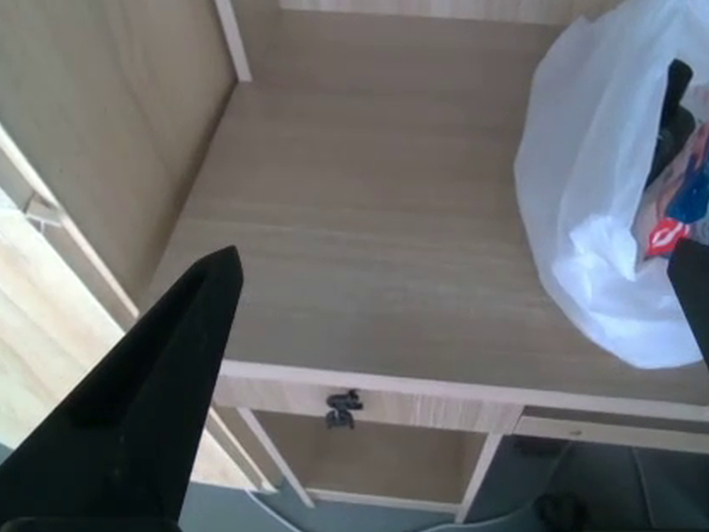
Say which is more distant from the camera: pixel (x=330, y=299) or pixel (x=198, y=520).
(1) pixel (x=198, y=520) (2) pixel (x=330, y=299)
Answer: 1
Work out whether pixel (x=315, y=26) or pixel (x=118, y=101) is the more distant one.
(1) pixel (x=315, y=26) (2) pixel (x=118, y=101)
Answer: 1
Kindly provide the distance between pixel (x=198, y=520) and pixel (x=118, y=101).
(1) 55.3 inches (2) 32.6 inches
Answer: 2
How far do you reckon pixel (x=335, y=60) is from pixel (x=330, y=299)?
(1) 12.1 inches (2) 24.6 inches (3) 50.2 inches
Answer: 1
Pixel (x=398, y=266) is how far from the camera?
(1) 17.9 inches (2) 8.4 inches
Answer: 1
